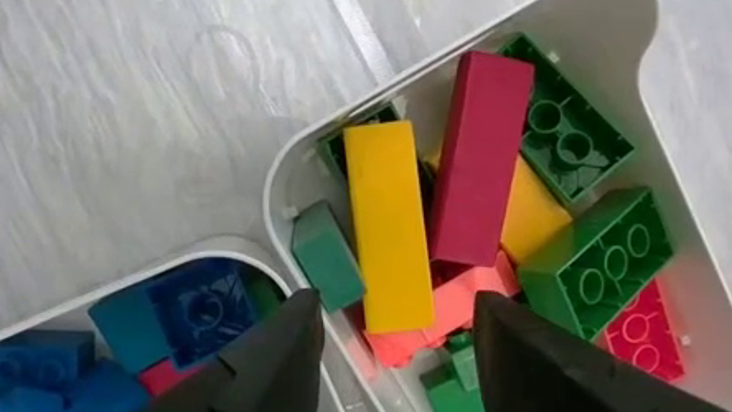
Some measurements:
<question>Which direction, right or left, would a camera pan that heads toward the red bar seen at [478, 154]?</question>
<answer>right</answer>
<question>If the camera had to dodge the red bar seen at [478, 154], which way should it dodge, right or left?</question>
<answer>left</answer>
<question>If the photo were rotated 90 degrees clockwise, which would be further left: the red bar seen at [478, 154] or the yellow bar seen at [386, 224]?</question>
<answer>the yellow bar</answer>
